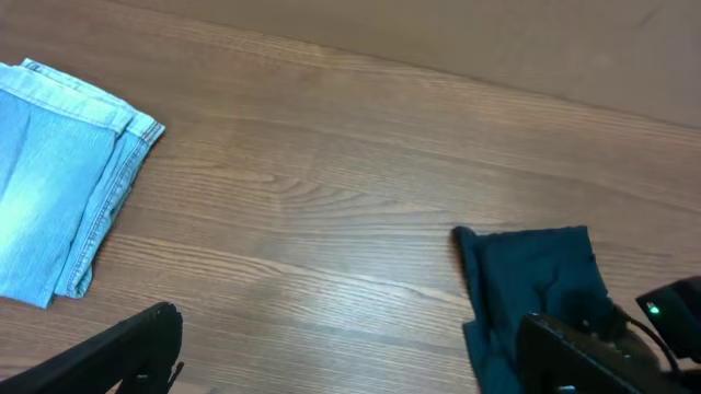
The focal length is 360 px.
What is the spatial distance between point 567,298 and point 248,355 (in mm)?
436

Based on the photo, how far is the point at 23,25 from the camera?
0.555 metres

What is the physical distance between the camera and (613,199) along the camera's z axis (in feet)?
1.922

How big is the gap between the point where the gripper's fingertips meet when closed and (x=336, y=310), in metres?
0.395

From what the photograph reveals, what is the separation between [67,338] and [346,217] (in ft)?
1.229

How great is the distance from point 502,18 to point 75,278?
0.663 meters

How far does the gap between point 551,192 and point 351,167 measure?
32.9cm

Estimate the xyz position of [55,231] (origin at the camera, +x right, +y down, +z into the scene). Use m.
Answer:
(-0.355, 0.040, 0.421)

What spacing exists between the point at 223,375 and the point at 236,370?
0.049 ft

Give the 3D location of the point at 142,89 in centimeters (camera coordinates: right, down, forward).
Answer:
(-32.3, -16.8, 54.4)

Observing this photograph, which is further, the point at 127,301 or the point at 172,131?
the point at 172,131

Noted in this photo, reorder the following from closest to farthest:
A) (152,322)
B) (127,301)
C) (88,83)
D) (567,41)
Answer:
(152,322) < (127,301) < (88,83) < (567,41)

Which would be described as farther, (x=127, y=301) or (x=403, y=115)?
(x=403, y=115)

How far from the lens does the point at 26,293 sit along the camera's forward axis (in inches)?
16.22

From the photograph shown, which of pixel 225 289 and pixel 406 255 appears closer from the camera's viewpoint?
pixel 225 289

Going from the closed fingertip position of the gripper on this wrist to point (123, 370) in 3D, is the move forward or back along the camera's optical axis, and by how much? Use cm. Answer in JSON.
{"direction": "back", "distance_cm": 2.3}

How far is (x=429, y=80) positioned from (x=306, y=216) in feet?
1.066

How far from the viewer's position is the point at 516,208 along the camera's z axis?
0.557m

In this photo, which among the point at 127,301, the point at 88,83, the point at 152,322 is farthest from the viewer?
the point at 88,83

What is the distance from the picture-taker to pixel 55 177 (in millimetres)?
435

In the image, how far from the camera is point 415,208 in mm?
535

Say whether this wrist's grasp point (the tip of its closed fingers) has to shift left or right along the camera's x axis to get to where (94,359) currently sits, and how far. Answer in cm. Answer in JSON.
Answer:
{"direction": "left", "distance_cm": 4.6}

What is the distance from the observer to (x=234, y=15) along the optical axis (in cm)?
58.4

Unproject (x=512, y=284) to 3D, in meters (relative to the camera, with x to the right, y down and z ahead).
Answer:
(0.224, 0.121, 0.497)

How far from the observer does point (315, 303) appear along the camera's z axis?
1.549 feet

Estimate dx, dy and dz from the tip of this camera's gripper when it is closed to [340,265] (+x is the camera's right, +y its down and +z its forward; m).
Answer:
(-0.016, 0.060, 0.398)

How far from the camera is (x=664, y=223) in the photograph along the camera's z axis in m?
0.583
